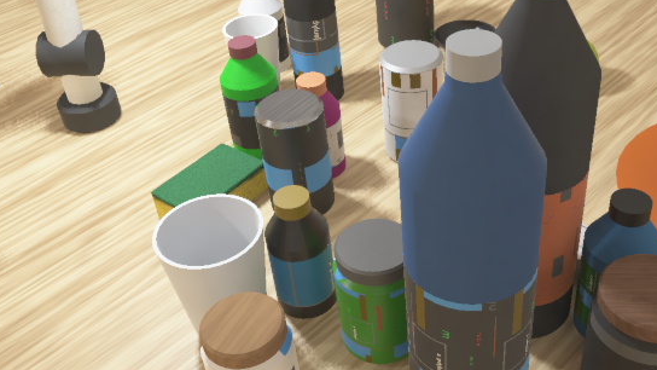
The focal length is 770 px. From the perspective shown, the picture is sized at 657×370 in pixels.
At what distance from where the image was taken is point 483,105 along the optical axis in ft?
1.343

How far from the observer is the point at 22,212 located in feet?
2.761

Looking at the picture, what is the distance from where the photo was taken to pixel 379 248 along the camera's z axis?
23.02 inches

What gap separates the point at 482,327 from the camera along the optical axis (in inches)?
18.91

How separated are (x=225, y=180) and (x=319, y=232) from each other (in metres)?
0.189

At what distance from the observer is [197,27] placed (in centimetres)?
115.2

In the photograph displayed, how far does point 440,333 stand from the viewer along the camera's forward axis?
0.495 metres

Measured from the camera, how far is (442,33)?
3.411 feet

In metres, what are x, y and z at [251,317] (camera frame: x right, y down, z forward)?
(-0.052, 0.091, 0.532)

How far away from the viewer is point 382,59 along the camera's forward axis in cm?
78.2

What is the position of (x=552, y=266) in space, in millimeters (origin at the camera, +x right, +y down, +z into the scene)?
(173, 63, 586)

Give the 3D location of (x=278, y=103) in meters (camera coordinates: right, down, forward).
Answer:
(-0.047, -0.078, 0.733)

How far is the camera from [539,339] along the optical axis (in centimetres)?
63.4
